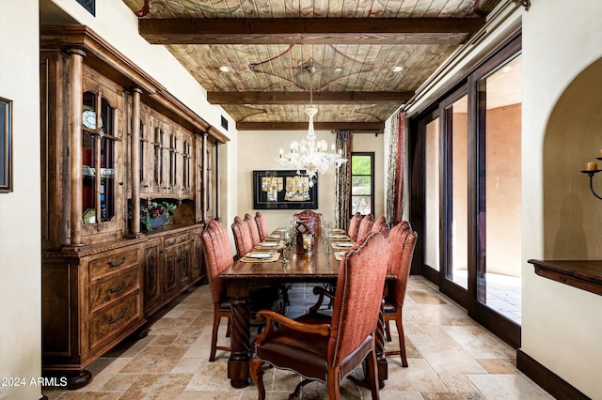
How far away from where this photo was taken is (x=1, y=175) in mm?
1542

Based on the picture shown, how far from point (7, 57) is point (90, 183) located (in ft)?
3.26

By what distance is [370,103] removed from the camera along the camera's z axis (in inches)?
190

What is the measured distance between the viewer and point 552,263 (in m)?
1.91

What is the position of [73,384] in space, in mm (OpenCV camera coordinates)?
(-1529, 1244, 2018)

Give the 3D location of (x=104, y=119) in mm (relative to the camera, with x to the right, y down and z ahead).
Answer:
(-1620, -664, 2477)

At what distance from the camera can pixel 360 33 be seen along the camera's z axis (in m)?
2.72

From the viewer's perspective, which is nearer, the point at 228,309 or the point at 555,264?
the point at 555,264

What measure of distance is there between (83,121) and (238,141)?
451 cm

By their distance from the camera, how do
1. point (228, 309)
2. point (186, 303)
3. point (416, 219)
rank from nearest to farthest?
point (228, 309), point (186, 303), point (416, 219)

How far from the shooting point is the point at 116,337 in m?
2.38

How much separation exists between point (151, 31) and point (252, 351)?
9.71ft

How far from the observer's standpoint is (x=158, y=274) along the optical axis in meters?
3.18

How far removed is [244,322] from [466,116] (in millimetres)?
4097

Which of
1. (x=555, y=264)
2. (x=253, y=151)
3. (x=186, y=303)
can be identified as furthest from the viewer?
(x=253, y=151)

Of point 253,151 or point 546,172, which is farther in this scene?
point 253,151

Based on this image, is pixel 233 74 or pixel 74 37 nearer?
pixel 74 37

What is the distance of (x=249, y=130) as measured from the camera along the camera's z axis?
21.8 ft

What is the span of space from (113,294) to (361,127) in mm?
5468

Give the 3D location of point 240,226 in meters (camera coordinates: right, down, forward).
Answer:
(-0.63, 0.28, 3.10)

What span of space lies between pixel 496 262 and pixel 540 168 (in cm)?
324

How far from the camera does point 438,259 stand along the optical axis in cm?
448

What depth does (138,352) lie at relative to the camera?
2.52 meters
